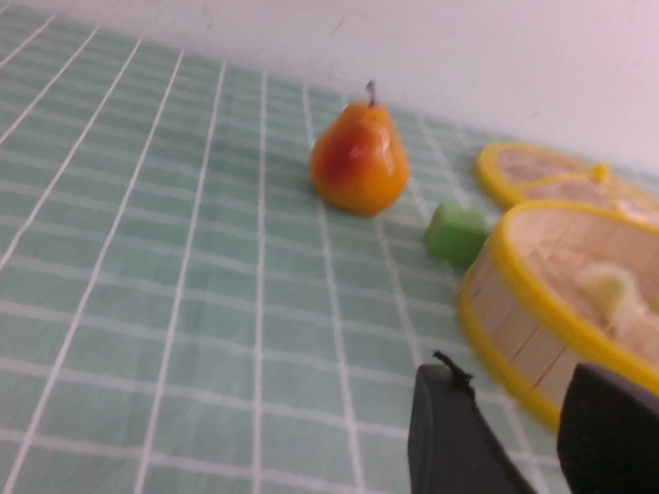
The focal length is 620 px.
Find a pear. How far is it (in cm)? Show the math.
Pixel: (360, 160)
Edges: (328, 202), (395, 126)
Size in pixels = sqrt((395 - 328)^2 + (202 - 126)^2) = 101 px
Physical size: about 7.3 cm
Depth = focal length * physical size / size in pixels = 620 * 7.3 / 101 = 44.8 cm
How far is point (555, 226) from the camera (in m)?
0.46
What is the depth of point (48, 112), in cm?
48.1
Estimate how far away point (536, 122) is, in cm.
73.5
